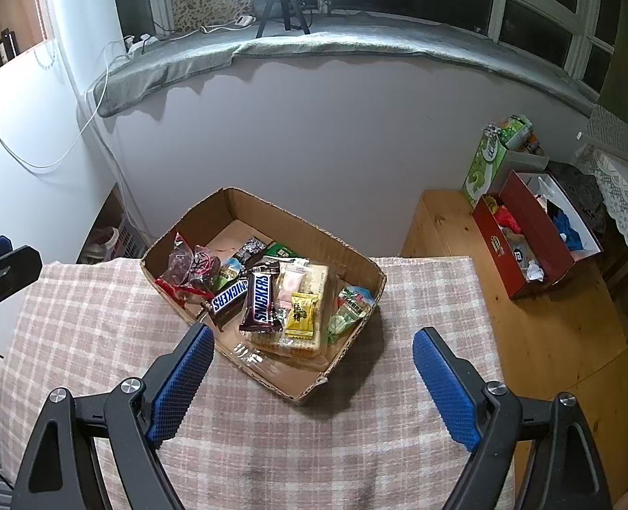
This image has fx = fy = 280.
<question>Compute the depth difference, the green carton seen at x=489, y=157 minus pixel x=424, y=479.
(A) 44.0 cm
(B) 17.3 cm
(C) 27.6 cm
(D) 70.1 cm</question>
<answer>(A) 44.0 cm</answer>
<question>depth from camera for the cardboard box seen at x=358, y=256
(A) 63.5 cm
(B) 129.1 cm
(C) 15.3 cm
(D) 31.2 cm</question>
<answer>(D) 31.2 cm</answer>
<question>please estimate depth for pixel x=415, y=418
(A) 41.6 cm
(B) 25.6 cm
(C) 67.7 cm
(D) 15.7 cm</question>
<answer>(B) 25.6 cm</answer>
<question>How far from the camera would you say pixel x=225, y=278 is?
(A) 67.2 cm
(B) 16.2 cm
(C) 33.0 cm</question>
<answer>(C) 33.0 cm</answer>
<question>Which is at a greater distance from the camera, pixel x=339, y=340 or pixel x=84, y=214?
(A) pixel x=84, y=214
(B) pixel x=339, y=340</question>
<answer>(A) pixel x=84, y=214</answer>
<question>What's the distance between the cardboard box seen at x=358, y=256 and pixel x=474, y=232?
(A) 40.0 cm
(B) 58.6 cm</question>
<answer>(B) 58.6 cm</answer>
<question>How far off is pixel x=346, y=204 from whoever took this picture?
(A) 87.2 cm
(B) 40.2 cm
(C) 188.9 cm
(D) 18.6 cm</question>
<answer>(A) 87.2 cm</answer>
